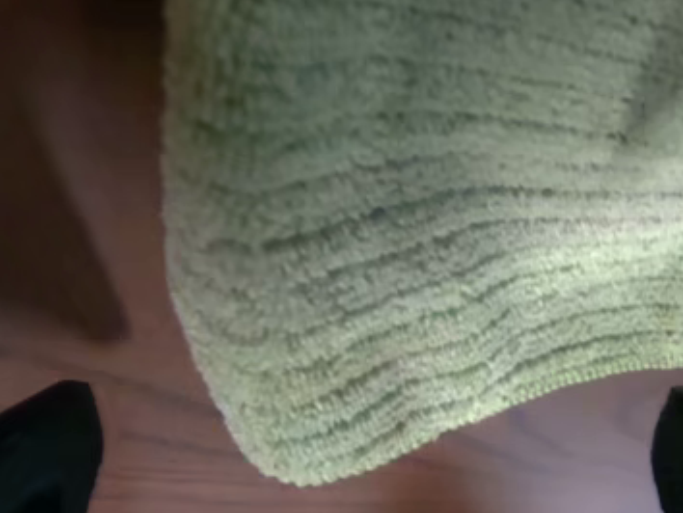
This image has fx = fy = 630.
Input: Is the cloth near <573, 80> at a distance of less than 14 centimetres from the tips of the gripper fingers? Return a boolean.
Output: True
